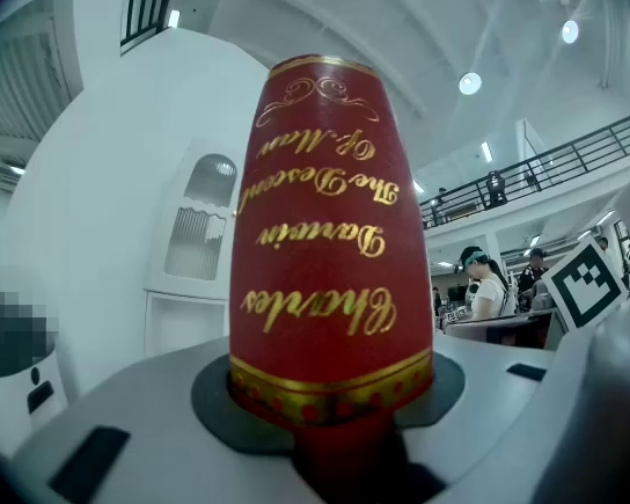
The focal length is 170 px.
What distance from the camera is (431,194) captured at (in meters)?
4.64

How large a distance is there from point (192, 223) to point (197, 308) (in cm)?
40.0

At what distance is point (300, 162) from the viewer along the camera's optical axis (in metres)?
0.06

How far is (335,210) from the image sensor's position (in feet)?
0.19

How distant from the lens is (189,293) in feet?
1.72

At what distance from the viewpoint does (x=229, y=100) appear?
0.99m

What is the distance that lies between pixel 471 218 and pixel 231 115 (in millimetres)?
5098

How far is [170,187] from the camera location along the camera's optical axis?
533 millimetres

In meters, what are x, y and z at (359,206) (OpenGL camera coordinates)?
(0.016, 0.016, -0.059)

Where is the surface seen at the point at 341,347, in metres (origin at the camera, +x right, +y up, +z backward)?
(0.008, -0.030, -0.051)

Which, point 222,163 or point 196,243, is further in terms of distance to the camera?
point 222,163

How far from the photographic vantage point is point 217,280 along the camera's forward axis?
1.926 feet

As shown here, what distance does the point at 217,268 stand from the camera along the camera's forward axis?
1.962 ft

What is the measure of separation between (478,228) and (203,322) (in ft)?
17.14

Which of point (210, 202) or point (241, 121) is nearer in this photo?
point (210, 202)

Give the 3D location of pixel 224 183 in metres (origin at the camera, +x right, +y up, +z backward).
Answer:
(-0.388, 0.285, -0.665)

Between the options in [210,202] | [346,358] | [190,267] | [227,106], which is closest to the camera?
[346,358]

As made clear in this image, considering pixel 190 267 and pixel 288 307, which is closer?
pixel 288 307

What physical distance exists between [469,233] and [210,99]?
5461 millimetres

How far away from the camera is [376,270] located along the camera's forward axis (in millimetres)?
57

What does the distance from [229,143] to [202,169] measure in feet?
1.64

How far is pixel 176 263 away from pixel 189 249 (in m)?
0.07

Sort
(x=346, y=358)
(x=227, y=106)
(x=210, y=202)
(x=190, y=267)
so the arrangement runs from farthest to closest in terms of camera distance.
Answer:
(x=227, y=106) → (x=210, y=202) → (x=190, y=267) → (x=346, y=358)
